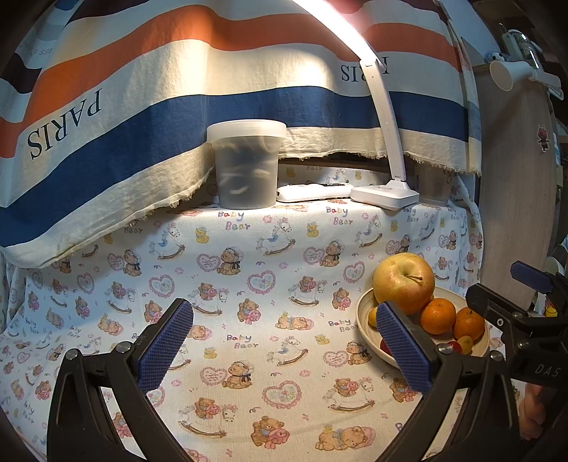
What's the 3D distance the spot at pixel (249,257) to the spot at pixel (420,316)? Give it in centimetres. 23.2 cm
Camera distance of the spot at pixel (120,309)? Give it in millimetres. 230 mm
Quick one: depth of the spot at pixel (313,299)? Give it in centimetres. 29.2 cm
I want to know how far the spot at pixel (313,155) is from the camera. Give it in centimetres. 30.3 cm
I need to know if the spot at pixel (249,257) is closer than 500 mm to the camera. yes
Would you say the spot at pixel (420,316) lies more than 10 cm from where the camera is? yes
